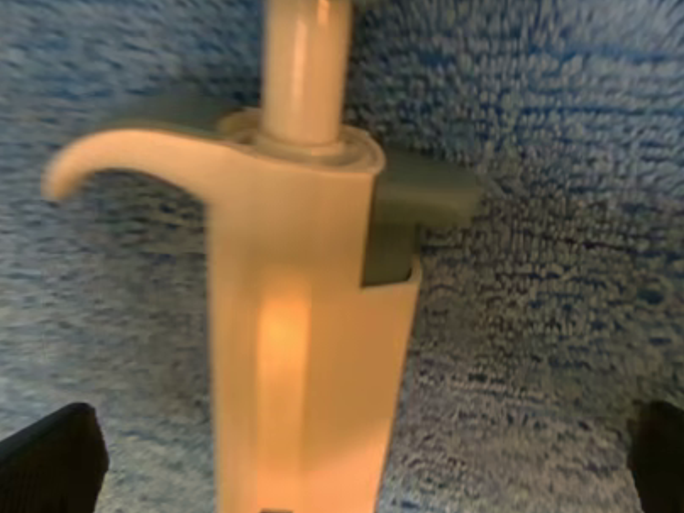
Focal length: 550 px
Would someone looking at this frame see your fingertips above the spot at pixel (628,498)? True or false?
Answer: True.
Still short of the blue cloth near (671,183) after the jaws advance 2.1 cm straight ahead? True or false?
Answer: false
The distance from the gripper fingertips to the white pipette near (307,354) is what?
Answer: It's 30 mm.
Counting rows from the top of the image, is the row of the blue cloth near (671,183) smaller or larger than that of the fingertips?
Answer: The row number is smaller for the blue cloth near (671,183).
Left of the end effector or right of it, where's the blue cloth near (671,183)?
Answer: I'd say right.
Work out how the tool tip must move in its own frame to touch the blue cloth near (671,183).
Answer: It's 46 mm right, 46 mm up and 9 mm forward in the gripper's frame.
